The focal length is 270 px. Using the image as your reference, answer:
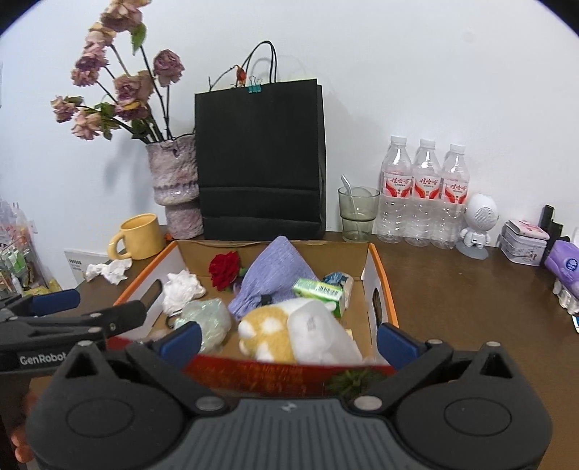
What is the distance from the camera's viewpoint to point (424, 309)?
367 millimetres

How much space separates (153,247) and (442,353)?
0.593 metres

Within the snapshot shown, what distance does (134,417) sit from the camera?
44mm

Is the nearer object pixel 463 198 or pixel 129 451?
pixel 129 451

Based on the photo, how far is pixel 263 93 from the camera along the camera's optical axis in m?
0.416

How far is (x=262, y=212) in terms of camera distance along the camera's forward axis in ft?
1.712

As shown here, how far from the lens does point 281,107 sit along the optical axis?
417 mm

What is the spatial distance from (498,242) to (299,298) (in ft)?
1.801

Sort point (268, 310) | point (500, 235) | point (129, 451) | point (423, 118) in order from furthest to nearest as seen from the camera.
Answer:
point (500, 235), point (423, 118), point (268, 310), point (129, 451)

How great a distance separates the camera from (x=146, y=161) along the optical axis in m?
0.653

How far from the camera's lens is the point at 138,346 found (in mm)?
78

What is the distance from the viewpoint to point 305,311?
257mm

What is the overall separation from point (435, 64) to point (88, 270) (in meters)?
0.845

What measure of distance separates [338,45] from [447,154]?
1.053ft

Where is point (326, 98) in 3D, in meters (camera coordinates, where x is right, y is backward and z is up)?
(0.074, -0.482, 0.334)

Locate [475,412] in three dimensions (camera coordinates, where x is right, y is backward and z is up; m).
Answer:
(0.043, -0.044, -0.035)

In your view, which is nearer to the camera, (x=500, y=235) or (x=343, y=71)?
(x=343, y=71)

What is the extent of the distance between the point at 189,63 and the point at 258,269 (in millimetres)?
538

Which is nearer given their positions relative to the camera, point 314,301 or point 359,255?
point 314,301

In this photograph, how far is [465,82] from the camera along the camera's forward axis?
37.4cm

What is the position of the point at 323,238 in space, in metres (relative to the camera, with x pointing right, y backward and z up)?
(0.072, -0.587, 0.047)

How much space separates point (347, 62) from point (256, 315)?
1.660 ft

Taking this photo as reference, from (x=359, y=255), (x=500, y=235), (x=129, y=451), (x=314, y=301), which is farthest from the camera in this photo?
(x=500, y=235)
